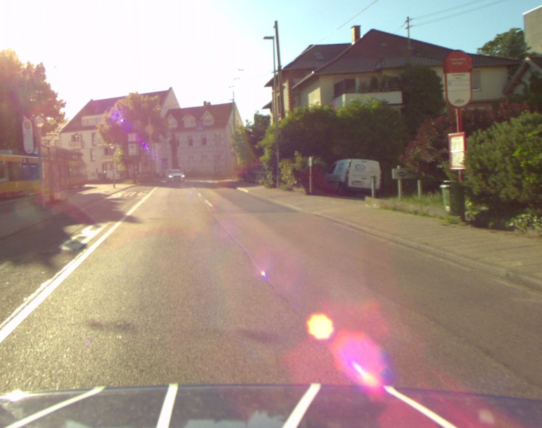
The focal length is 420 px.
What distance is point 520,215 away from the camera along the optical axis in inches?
350

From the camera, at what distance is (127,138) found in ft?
164

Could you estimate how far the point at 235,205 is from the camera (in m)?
17.4

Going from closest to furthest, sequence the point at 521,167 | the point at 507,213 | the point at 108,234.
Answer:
the point at 521,167 < the point at 507,213 < the point at 108,234

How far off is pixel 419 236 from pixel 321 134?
50.9 feet

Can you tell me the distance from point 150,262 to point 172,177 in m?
39.6

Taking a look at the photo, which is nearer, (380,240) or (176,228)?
(380,240)

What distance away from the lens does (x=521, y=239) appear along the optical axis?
868 cm

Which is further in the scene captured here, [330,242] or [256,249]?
[330,242]

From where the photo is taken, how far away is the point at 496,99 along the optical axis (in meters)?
31.4

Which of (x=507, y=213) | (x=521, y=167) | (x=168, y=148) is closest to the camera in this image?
(x=521, y=167)

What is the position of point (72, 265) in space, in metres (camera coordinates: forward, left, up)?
(6.95, 3.51, -0.94)

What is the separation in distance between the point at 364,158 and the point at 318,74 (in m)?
7.75

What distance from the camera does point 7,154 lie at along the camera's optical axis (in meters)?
23.3

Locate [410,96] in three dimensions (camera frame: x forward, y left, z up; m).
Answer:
(28.01, -8.18, 7.35)

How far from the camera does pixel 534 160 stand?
26.2 ft

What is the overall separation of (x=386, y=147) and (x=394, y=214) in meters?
12.1

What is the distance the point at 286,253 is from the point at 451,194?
12.4 ft

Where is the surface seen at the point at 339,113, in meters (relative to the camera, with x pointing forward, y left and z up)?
(25.24, -3.65, 5.82)

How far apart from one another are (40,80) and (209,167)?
40.2 metres

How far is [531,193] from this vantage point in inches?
312

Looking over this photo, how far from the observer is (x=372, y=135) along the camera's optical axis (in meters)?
24.1
